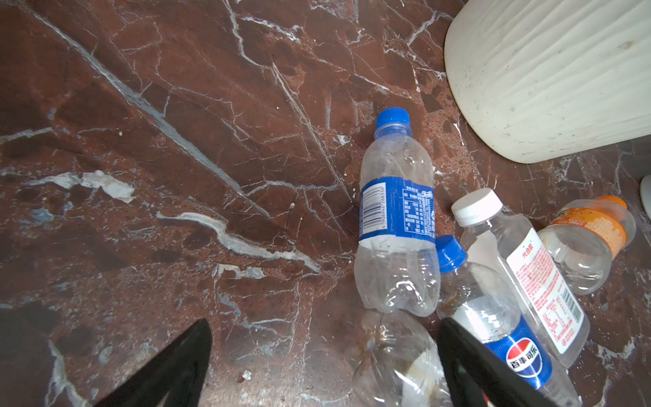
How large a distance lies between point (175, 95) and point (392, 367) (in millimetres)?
239

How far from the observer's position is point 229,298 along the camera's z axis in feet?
0.547

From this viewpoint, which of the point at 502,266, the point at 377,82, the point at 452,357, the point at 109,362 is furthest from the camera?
the point at 377,82

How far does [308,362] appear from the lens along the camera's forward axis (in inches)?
6.91

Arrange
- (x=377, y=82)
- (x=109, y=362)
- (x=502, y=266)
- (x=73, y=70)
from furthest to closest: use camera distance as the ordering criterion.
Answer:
(x=377, y=82), (x=502, y=266), (x=73, y=70), (x=109, y=362)

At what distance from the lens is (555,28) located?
0.605ft

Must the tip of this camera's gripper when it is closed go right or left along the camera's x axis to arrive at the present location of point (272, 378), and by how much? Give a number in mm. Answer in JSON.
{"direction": "left", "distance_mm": 37}

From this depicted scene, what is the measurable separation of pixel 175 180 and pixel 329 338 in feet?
0.540

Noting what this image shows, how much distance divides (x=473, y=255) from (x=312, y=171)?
0.567ft

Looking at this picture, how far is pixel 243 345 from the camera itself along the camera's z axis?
16.4 centimetres

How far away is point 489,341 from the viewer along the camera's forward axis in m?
0.174

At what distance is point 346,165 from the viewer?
0.217 m

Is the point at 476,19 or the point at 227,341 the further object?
the point at 476,19

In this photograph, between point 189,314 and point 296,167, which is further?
point 296,167

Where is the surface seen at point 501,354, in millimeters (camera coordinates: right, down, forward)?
(133, 107, 172)

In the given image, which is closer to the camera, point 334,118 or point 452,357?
point 452,357

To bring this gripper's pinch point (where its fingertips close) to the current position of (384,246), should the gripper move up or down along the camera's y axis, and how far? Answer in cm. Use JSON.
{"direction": "up", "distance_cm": 2.3}

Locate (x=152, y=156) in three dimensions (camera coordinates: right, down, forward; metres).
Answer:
(-0.126, -0.032, 0.168)

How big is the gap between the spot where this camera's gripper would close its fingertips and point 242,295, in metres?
0.098

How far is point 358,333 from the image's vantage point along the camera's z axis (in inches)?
7.54

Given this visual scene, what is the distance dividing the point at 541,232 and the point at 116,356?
38.7 centimetres

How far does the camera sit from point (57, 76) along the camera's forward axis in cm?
15.9

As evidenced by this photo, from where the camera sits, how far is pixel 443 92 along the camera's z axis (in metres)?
0.278

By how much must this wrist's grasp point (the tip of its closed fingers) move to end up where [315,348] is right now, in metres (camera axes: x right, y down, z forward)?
(-0.006, 0.056, 0.085)

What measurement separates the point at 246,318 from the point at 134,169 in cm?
12.8

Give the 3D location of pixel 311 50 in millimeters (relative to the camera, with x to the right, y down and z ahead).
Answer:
(-12, -142, 229)

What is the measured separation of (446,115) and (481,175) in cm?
7.9
